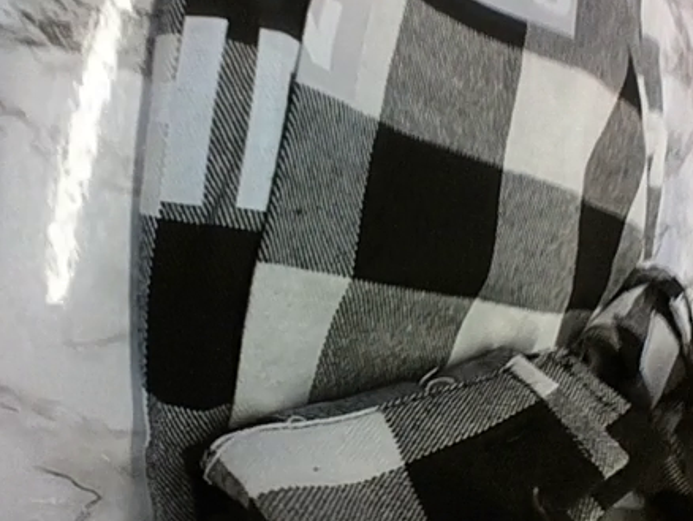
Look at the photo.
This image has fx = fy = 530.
Please tell me the depth of pixel <323, 491> as seen from the camera.
(1) 17.7cm (2) 4.9cm (3) 33.8cm (4) 9.3cm
Answer: 4
Please tell me the depth of pixel <105, 3> as seen from the camera.
(1) 5.0cm (2) 9.3cm
Answer: 2
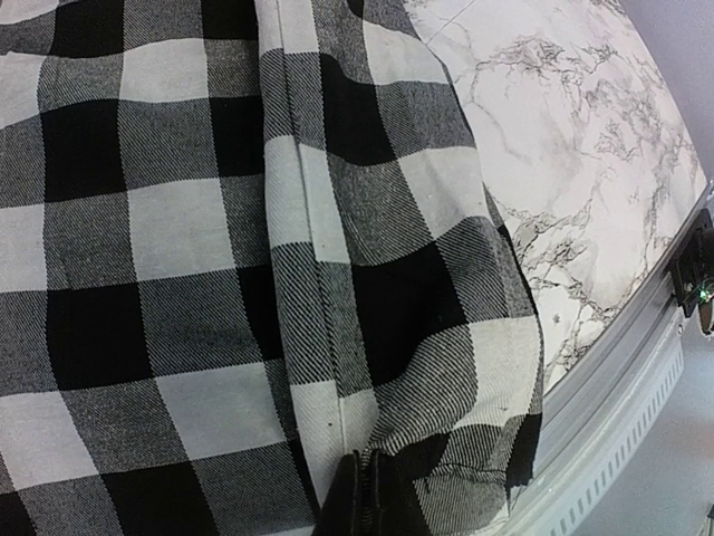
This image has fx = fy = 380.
Please tell me the depth of pixel <351, 120> as seen from the camera.
(1) 3.0cm (2) 14.2cm (3) 30.8cm (4) 6.6cm
Answer: 2
Please tell me the depth of pixel <200, 433> as seen from the camera.
(1) 12.1cm (2) 19.4cm
Answer: 1
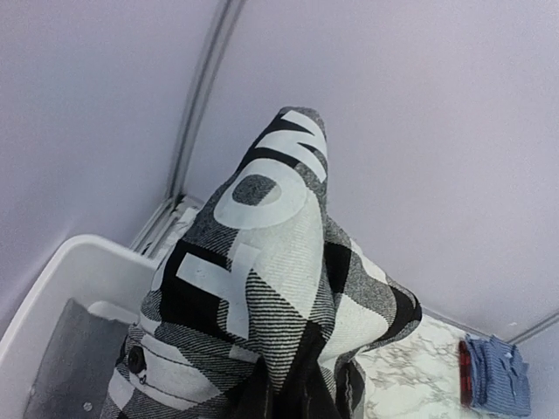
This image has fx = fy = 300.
Please tell me the depth of pixel <187, 195> as seen from the camera.
(1) 281.8cm (2) 66.3cm (3) 136.7cm (4) 32.1cm
Answer: 2
Please tell me the depth of pixel <163, 122> as seen from the camera.
(1) 102.3cm (2) 156.5cm (3) 43.7cm (4) 66.9cm
Answer: 3
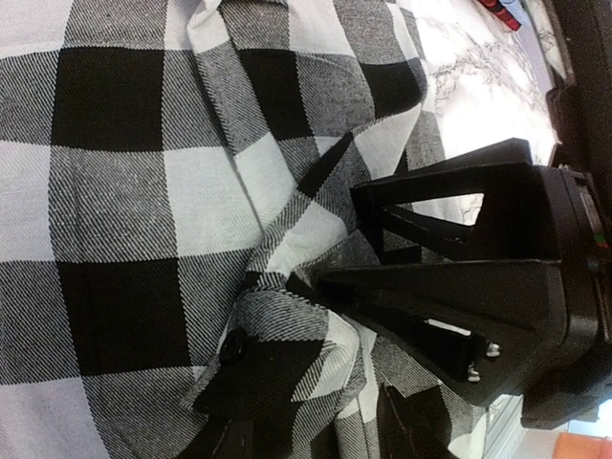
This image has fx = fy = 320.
Please tell me the depth of pixel <342, 99> as seen from the camera.
(1) 12.9cm (2) 5.9cm (3) 2.7cm (4) 28.1cm
Answer: 1
Please tell me the depth of pixel <213, 54> as seen from the camera.
(1) 41.6cm (2) 26.0cm (3) 10.1cm (4) 16.2cm
Answer: 3
